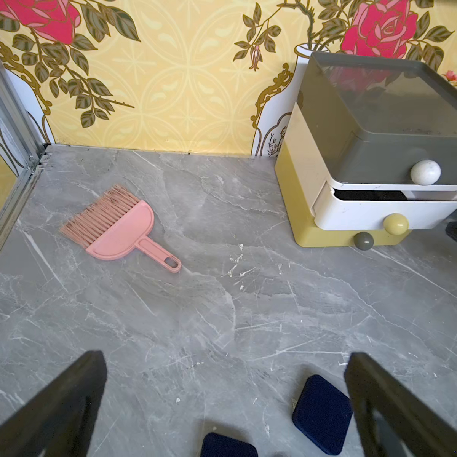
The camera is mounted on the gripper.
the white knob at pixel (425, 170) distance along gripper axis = 23.2 centimeters
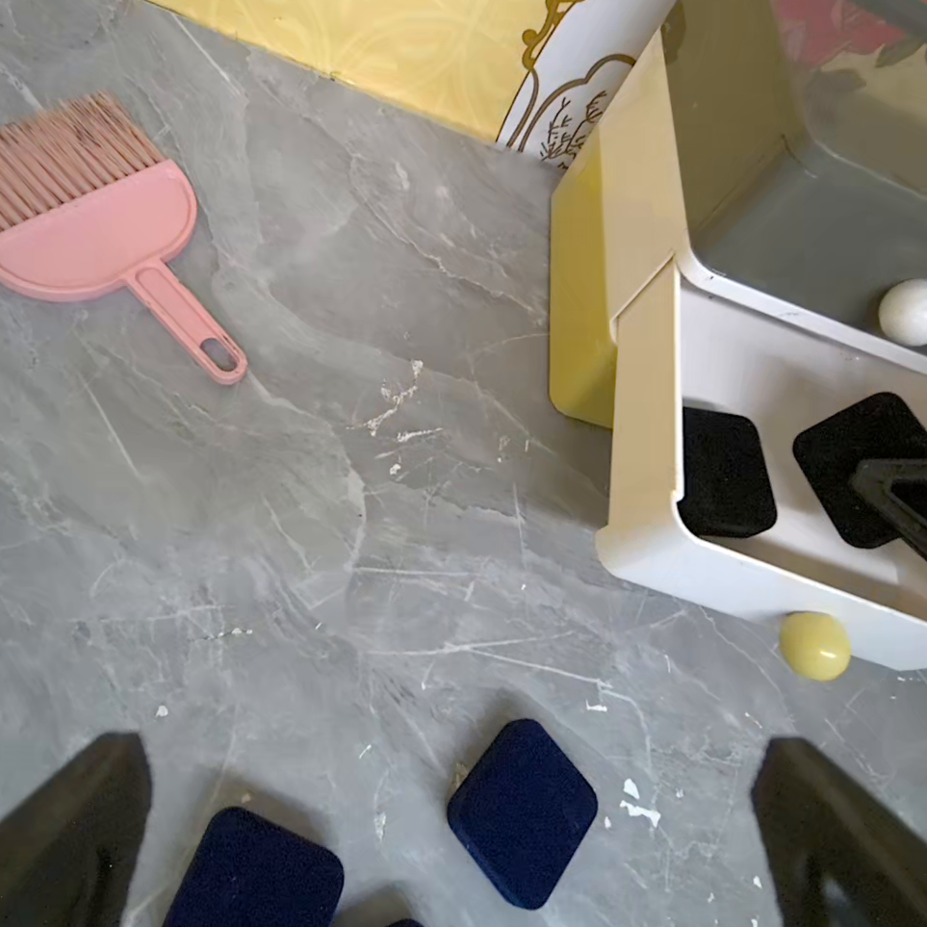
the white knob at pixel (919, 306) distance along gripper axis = 22.2 centimeters
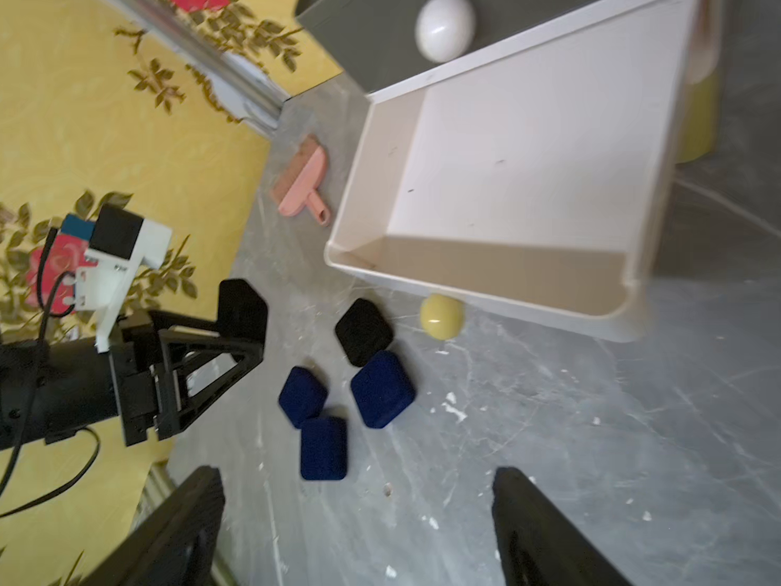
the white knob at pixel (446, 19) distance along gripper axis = 16.1 centimeters
